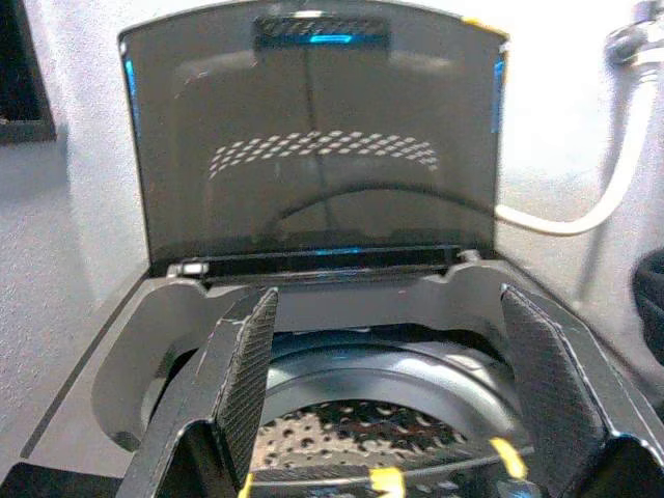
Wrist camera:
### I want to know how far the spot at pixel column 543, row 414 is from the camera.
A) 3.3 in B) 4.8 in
A

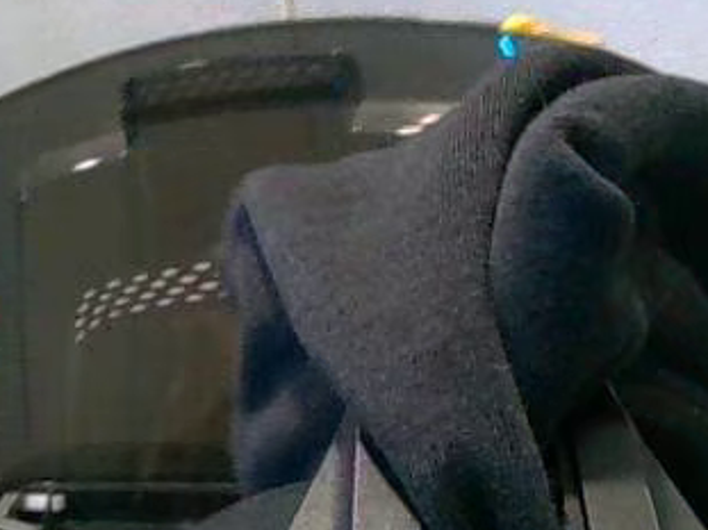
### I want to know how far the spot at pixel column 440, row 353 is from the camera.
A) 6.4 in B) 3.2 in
B

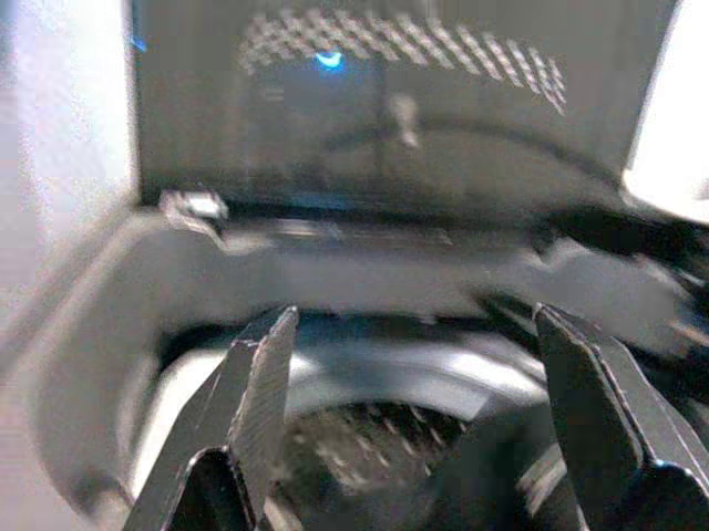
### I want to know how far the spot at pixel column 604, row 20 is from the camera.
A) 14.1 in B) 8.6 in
A

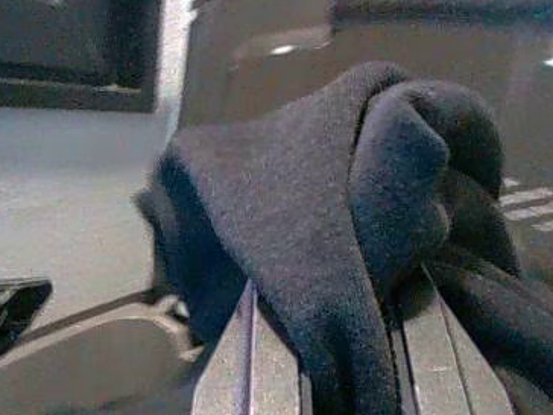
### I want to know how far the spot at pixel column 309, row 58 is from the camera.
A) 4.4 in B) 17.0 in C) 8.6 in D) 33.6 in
B

